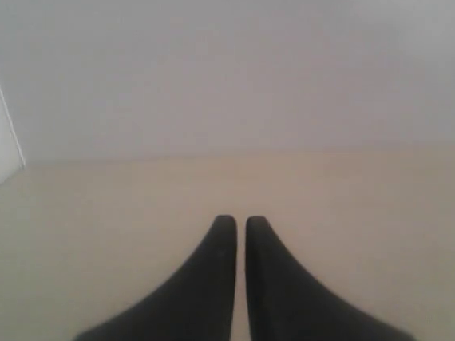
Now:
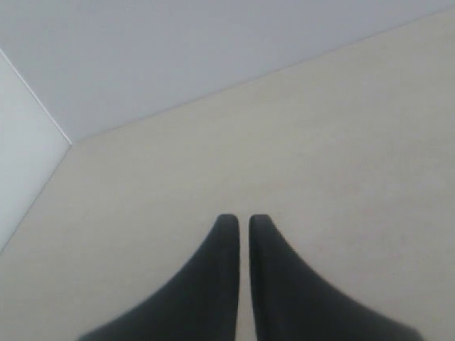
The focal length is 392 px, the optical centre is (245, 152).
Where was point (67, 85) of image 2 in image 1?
[42, 109]
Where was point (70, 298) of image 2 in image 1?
out of view
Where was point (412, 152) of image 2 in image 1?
[357, 260]
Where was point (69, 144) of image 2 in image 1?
[22, 165]
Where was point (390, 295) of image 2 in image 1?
out of view
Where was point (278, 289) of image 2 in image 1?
on the gripper
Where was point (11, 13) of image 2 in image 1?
[10, 30]
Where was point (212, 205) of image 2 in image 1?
[159, 268]
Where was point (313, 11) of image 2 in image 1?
[293, 105]
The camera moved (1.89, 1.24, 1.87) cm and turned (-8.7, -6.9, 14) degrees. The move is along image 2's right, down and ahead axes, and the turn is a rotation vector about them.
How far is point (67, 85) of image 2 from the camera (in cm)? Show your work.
Same point in image 1: (42, 109)
Lens distortion: small
With the camera's turn undone = (42, 109) rotated by (8.7, 6.9, -14) degrees = (84, 96)
Parallax in x = 84 − 67 = 17 px
Pixels from centre = 84 − 245 = -161 px
Depth = (focal length × move right − pixels from centre × move ahead) / parallax = (392 × 1.89 − (-161) × 1.87) / 17 = (740.88 − (-301.07)) / 17 = 1041.95 / 17 = 61.3 cm
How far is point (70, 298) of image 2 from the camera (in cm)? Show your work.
Same point in image 1: out of view, so can't triangulate
Depth by eye ≈ 37.1 cm
